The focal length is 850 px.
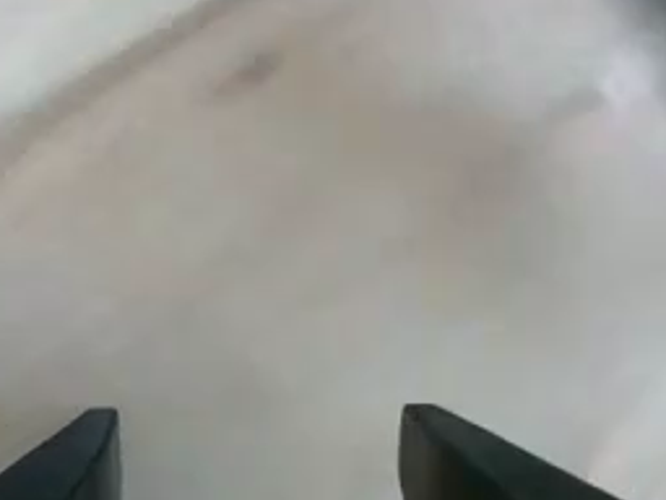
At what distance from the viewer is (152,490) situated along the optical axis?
0.109 metres

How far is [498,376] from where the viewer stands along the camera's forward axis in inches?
5.44

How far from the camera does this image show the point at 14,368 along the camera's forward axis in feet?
0.341

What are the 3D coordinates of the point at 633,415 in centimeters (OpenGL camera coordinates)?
(4.9, -2.8, -14.8)

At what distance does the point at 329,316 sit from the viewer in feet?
0.416

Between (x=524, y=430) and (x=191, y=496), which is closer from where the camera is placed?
(x=191, y=496)

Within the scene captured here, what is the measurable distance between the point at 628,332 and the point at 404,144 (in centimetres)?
5.0

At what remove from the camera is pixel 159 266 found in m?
0.116

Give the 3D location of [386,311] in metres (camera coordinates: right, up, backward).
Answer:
(0.007, -0.009, -0.131)

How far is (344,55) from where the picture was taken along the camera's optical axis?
13.8cm

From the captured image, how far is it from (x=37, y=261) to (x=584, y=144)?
0.317 feet

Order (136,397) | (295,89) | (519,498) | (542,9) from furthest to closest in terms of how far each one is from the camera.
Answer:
(542,9) → (295,89) → (136,397) → (519,498)

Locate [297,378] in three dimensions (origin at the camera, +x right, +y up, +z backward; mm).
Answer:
(-5, -19, -122)

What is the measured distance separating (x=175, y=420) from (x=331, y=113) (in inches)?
2.12

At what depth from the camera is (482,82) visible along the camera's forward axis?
0.149m

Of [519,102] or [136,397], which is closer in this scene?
[136,397]

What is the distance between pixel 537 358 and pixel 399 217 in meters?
0.032

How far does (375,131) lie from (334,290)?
27 millimetres

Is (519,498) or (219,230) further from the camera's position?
(219,230)

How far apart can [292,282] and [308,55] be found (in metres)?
0.036

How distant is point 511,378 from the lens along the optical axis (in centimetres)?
13.9

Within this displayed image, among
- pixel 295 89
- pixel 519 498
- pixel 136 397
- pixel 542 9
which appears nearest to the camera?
pixel 519 498

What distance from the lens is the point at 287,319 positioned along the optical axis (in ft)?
0.405
